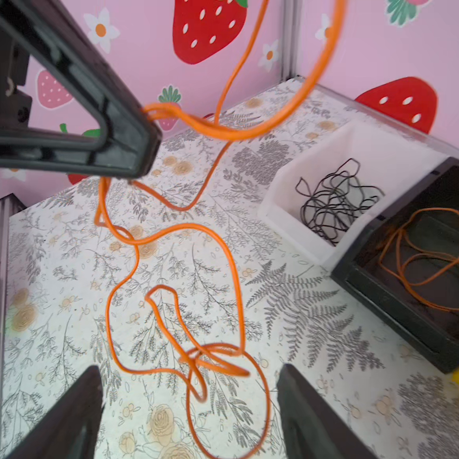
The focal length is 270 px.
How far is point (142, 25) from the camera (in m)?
0.505
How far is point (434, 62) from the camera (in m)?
0.410
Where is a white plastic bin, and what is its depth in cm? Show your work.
Location: (395, 160)
Opposite edges: (285, 239), (394, 132)
Size in the image = sqrt((394 - 285)**2 + (239 - 132)**2) = 153 px
Actual size ~ 19.0 cm
Distance = focal length * actual size / size in the image = 270 * 19.0 / 153 = 33.5 cm
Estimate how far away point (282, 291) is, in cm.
33.3
